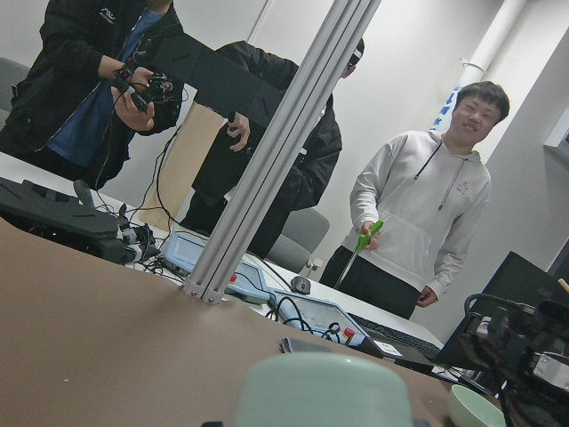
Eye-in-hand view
- Does point (284, 134) lie farther from the camera than point (529, 133)? Reply YES or NO.
= NO
- Point (501, 23) — depth? (in metres) Roughly is fine. Number only.
= 2.5
- What's the depth to point (215, 105)? (in metres) Roughly is fine. Number only.
= 1.2
- What distance separates point (517, 45) from the camera? (in metres) Roughly is fine. Number only.
= 2.5
- Find the depth of point (338, 277). (in metres) Roughly is fine. Number only.
= 1.9
- How far does the camera sit from point (382, 194)? (in metres) Roughly is fine. Number only.
= 1.8
- Please compute the straight-line distance between point (501, 23) and point (338, 277). (in metres) Roughly is fine. Number only.
= 1.9
